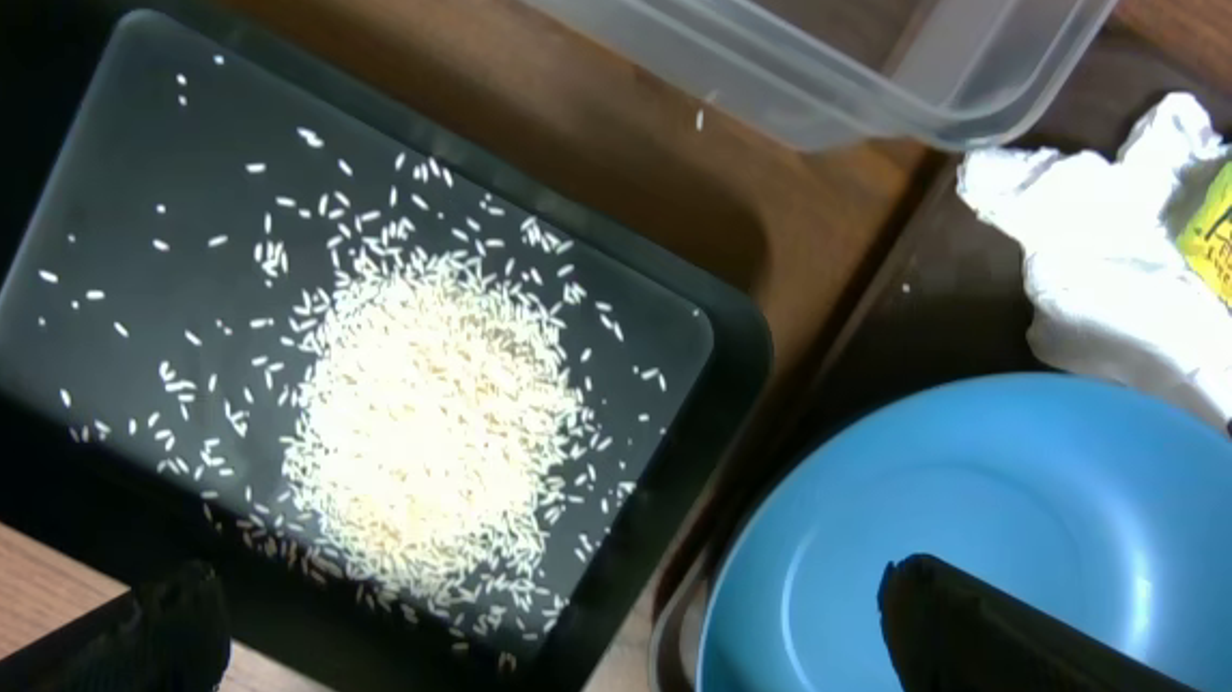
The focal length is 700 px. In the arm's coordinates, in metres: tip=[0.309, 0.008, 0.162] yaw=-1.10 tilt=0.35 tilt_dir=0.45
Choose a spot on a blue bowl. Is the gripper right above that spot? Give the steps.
Blue bowl: pixel (1043, 478)
Where the gripper would land: (544, 390)
Offset right in the picture: about 0.187 m
Offset up in the picture: about -0.030 m
Picture right, in the arm's axes = (cos(yaw), sin(yaw)) = (cos(-1.10), sin(-1.10)) = (0.454, -0.891)
Picture up, in the arm's axes = (-sin(yaw), cos(yaw)) = (0.891, 0.454)
Move = offset right * picture right + offset up * picture up = 0.187 * (0.454, -0.891) + (-0.030) * (0.891, 0.454) = (0.058, -0.180) m
New position = tip + move = (0.309, 0.008) + (0.058, -0.180) = (0.367, -0.172) m
Length of the move = sqrt(0.058^2 + (-0.180)^2) = 0.189 m
Lined up (within 0.02 m)? 0.189 >= 0.02, so no
